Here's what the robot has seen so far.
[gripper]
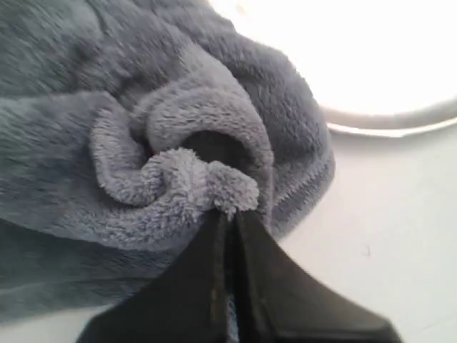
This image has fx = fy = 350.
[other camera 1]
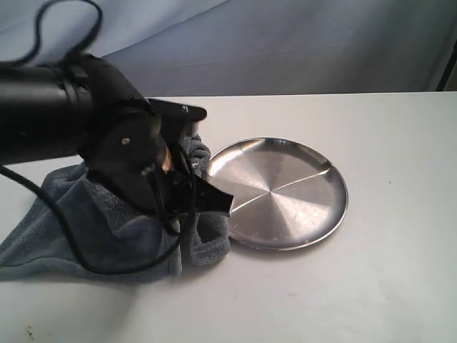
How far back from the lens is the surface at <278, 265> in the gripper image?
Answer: 3.1 in
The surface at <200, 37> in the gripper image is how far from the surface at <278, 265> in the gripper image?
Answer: 4.5 in
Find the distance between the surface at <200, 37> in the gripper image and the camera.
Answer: 6.3 in
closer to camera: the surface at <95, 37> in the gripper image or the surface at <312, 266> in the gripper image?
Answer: The surface at <95, 37> in the gripper image
